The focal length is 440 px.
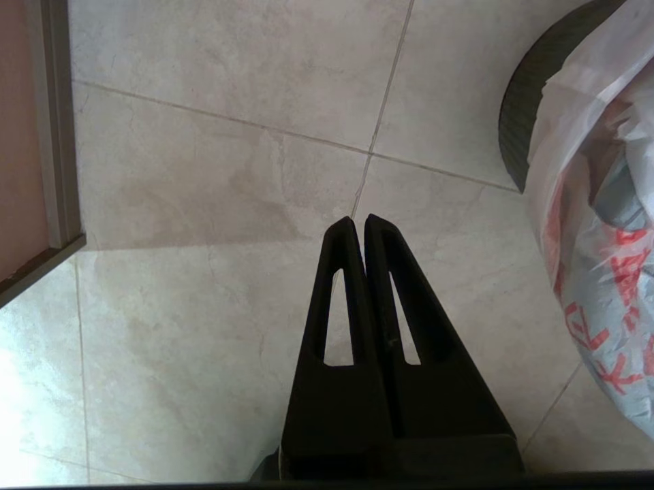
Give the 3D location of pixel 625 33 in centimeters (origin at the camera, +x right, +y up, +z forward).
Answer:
(11.0, 7.8, 16.2)

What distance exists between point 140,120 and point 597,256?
0.427 meters

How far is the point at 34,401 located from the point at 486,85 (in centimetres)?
74.6

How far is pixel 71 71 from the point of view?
432mm

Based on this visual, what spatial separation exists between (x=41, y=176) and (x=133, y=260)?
0.439 ft

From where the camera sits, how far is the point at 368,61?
403 mm

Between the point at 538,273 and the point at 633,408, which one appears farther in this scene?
the point at 538,273

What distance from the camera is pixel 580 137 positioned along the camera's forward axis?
16.9 cm

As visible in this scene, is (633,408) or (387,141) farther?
(387,141)

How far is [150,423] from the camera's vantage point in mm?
646

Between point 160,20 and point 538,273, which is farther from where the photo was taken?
point 538,273

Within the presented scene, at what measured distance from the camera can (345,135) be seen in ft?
1.420

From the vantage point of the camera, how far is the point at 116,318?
0.565m

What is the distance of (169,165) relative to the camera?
466 millimetres

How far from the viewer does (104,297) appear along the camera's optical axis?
21.77 inches

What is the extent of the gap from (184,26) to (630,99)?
378mm

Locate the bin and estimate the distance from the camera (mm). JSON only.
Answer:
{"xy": [519, 122], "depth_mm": 354}

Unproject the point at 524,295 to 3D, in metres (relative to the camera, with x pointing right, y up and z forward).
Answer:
(0.218, -0.056, 0.485)
